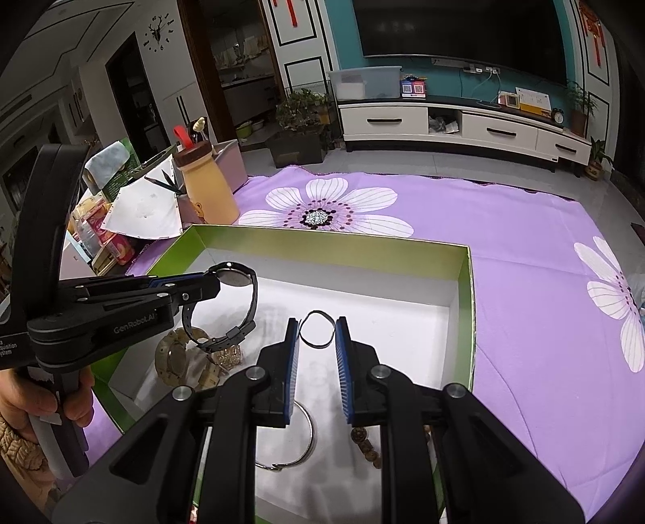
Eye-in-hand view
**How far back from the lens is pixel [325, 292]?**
24.4 centimeters

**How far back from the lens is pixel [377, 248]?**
18.5 centimeters

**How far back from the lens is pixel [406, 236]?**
28.5 centimeters

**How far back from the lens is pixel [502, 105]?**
114.4 centimeters

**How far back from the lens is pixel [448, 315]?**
19.4 centimeters

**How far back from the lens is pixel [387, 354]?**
18.5 centimeters

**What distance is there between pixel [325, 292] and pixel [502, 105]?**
197.5 centimeters

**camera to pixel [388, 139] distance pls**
153.2 centimeters

